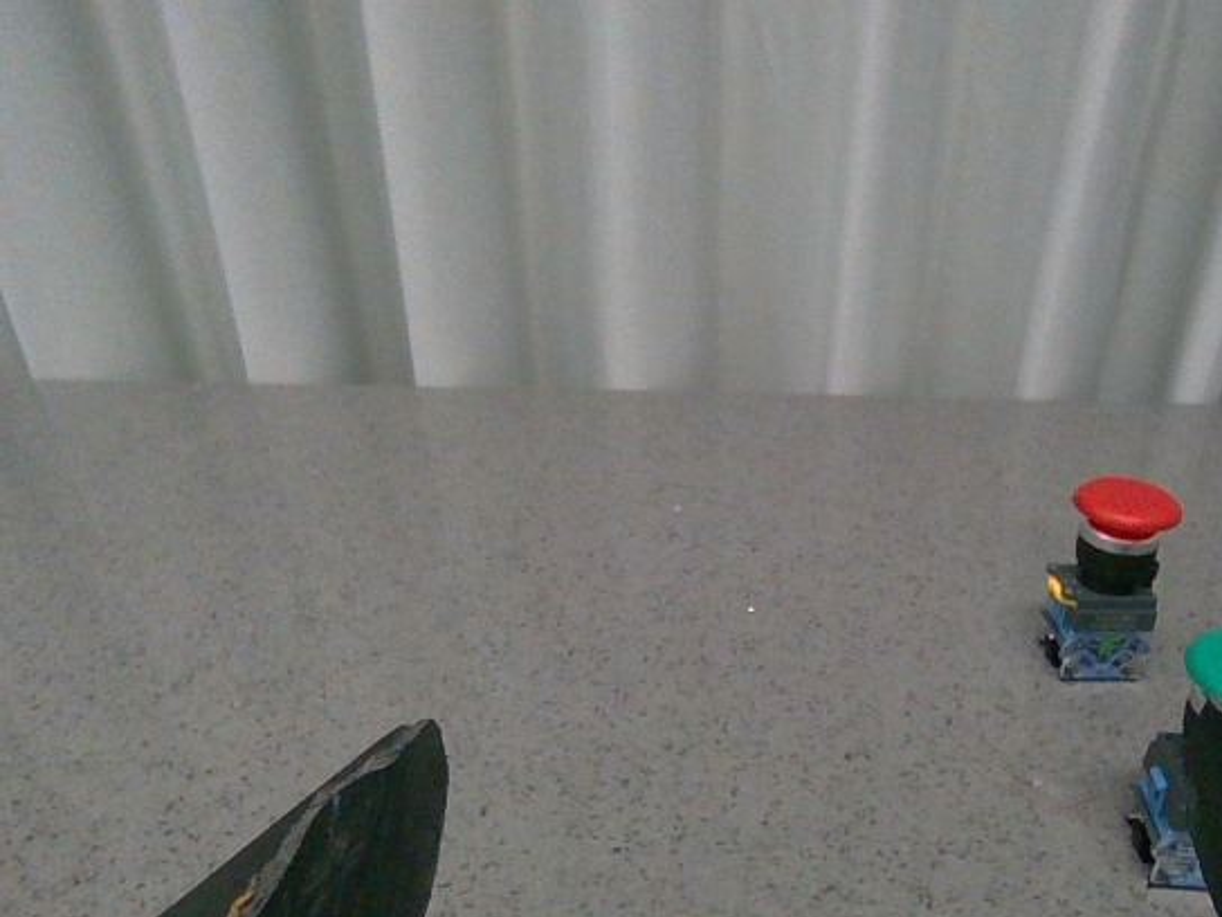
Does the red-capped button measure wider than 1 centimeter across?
Yes.

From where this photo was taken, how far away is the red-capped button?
Roughly 33.0 centimeters.

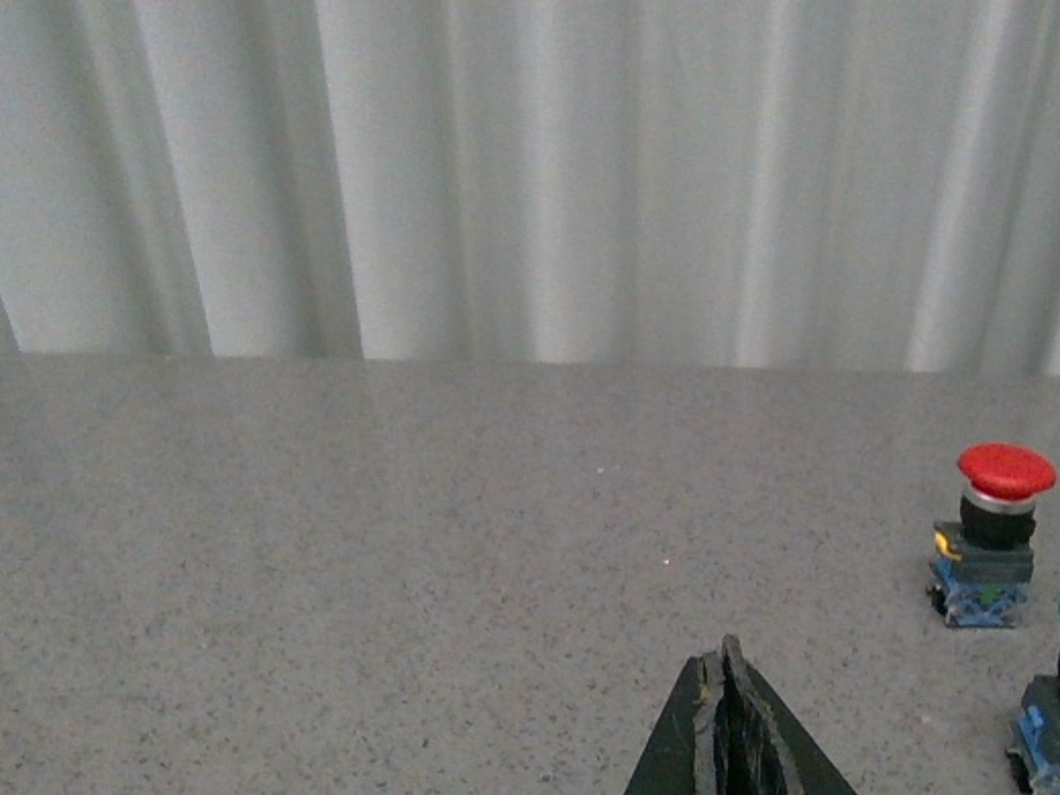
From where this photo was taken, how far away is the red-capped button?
Roughly 33.3 centimeters.

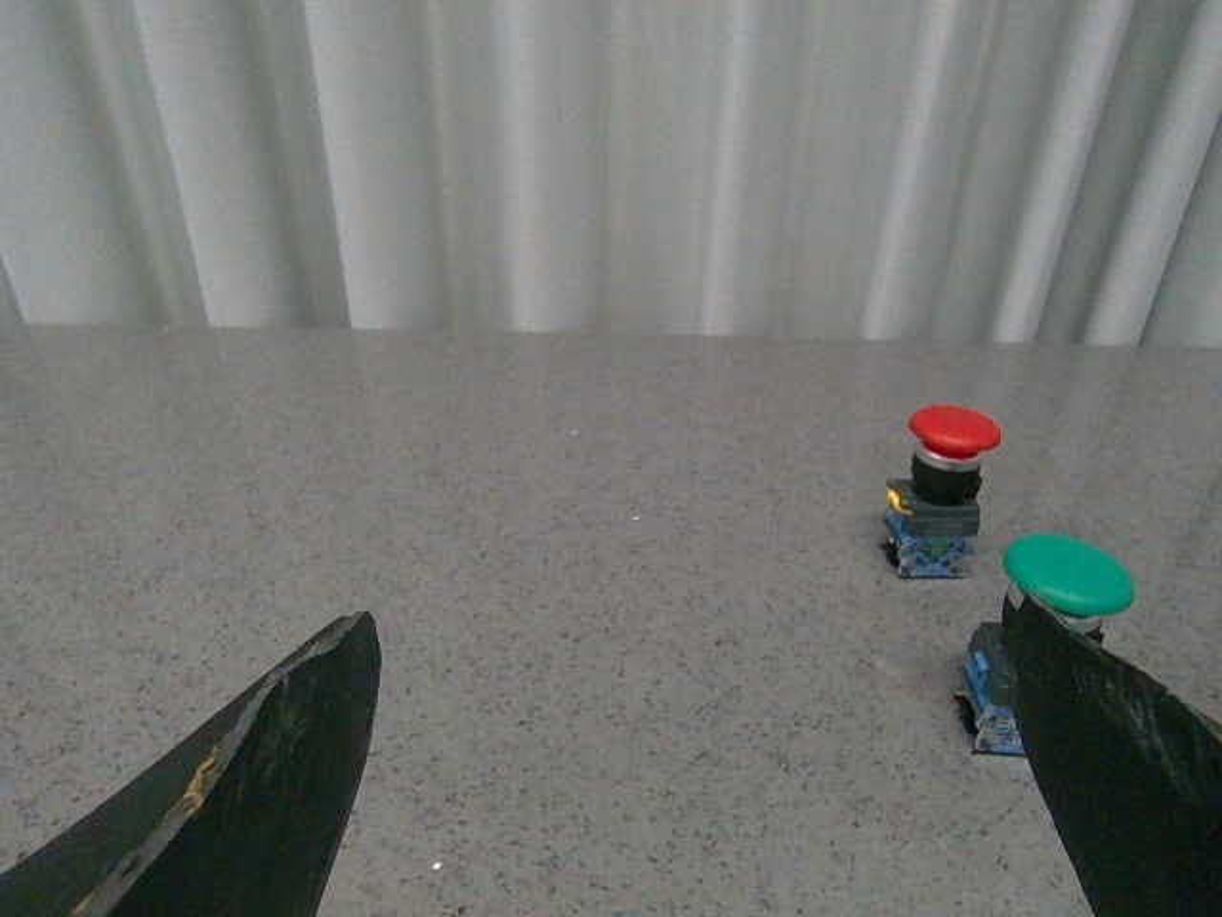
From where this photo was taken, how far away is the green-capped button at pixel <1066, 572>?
Roughly 24.4 centimeters.

